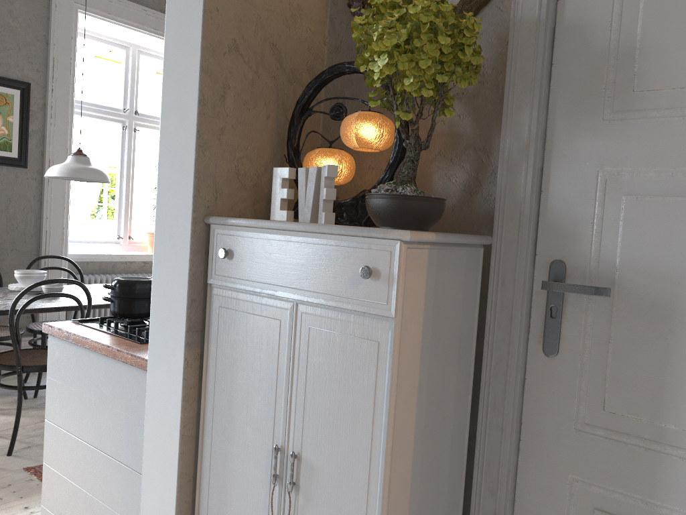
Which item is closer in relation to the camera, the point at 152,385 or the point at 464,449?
the point at 464,449

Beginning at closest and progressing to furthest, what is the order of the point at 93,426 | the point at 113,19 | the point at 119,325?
the point at 93,426, the point at 119,325, the point at 113,19

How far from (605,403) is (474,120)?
2.51 ft

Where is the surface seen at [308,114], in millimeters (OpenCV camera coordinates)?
(-171, -407, 1690)

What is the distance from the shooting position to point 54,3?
437 centimetres

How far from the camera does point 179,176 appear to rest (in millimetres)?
1590

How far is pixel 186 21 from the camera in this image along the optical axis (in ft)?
5.15

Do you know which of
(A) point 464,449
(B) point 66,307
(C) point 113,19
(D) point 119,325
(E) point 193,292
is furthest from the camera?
(C) point 113,19

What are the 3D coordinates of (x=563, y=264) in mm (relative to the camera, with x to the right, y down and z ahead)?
(453, 16, 1376)

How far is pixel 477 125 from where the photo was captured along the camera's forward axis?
1.55m

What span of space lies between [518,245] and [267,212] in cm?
74

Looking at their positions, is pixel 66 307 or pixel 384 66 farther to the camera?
pixel 66 307

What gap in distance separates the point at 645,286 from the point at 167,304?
3.93ft

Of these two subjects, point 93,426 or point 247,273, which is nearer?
point 247,273

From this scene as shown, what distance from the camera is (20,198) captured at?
4.34 metres

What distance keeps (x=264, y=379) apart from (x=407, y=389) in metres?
0.39

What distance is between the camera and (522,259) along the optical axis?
1414 mm

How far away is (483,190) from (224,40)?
79 centimetres

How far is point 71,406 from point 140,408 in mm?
447

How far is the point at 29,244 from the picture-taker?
174 inches

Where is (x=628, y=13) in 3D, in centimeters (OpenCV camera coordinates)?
(57, -53, 130)

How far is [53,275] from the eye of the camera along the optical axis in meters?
4.54

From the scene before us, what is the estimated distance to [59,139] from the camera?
4.49m
